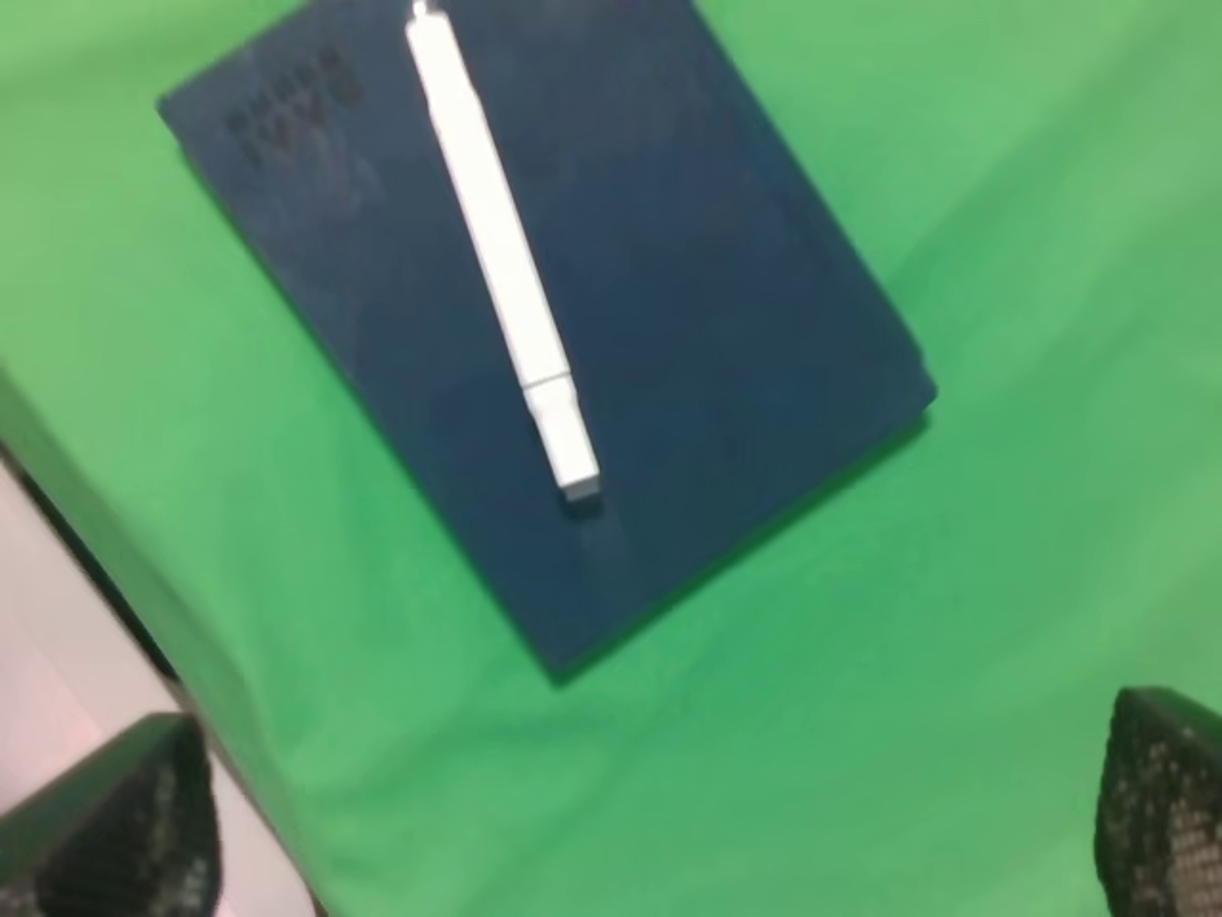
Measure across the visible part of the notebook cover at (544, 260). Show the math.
Actual size ≈ 15.7 cm
Opposite edges: (357, 392), (758, 110)
Size in the image = √((758 - 357)² + (392 - 110)²) = 490 px
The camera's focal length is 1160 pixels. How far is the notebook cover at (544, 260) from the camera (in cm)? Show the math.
Distance from the camera = focal length · actual size / size in the image = 1160 · 15.7 / 490 = 37.2 cm
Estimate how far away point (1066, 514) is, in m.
0.40
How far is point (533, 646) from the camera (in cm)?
37.9
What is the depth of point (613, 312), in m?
0.37
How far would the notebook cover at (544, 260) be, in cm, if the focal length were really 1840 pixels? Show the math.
Distance from the camera = focal length · actual size / size in the image = 1840 · 15.7 / 490 = 59.0 cm
